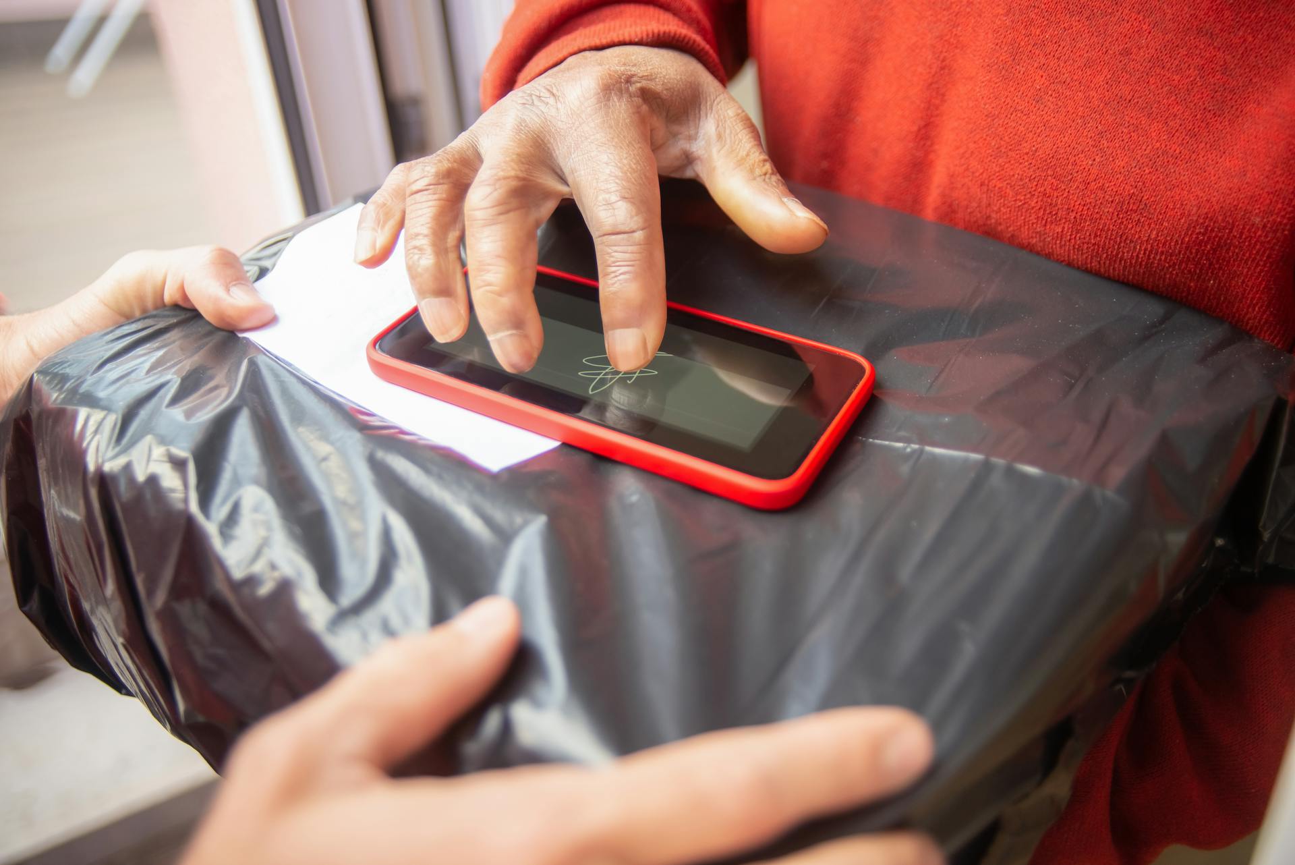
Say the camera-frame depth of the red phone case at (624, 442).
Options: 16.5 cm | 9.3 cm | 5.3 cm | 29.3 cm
29.3 cm
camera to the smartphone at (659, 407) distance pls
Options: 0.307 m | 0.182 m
0.307 m
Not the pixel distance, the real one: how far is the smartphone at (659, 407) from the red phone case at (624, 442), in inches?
0.8 in.
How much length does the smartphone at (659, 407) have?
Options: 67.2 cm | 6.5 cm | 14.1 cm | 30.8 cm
14.1 cm
